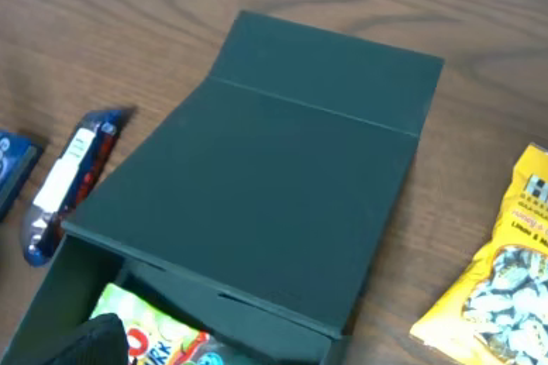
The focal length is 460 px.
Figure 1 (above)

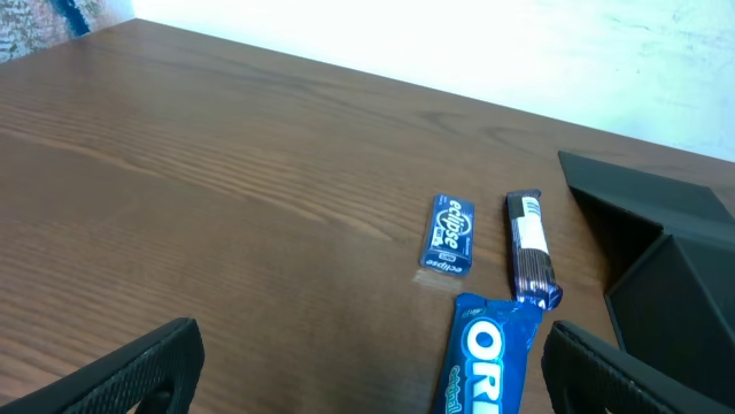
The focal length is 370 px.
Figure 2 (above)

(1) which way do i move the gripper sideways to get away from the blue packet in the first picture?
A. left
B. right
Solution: B. right
